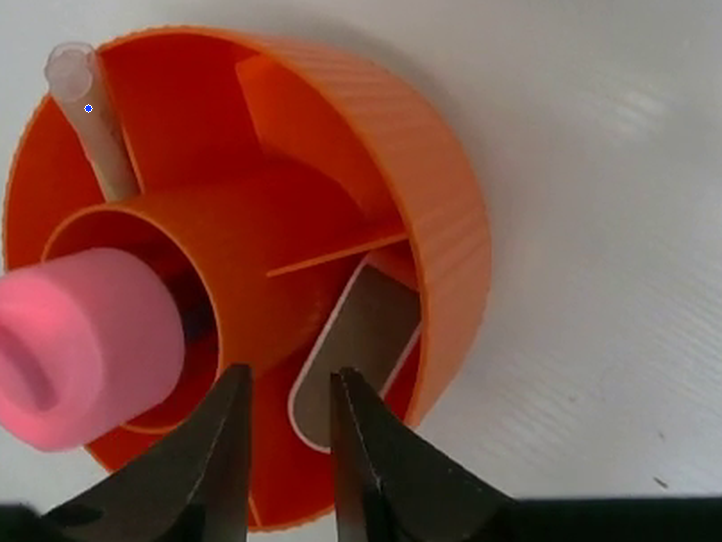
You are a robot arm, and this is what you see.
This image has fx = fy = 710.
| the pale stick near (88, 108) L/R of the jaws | Left. |
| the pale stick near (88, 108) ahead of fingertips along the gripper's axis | 7.2 centimeters. |
